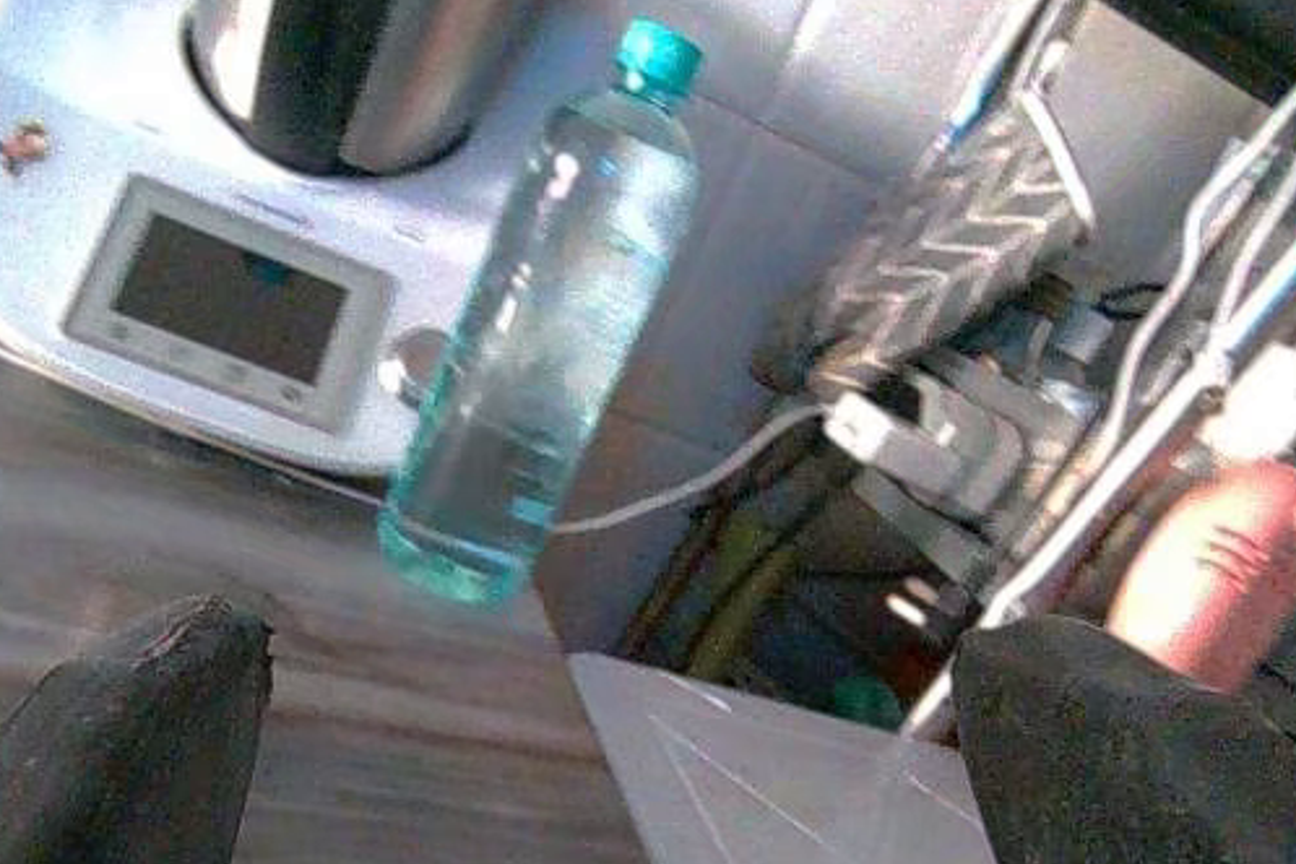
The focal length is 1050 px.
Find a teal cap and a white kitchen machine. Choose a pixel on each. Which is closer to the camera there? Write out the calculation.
Teal cap: pixel (659, 58), depth ≈ 37.1 cm
White kitchen machine: pixel (167, 258), depth ≈ 44.9 cm
Comparison: 37.1 < 44.9
Closer: teal cap
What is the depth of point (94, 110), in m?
0.46
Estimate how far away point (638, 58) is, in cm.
37.4
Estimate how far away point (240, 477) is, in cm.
45.8
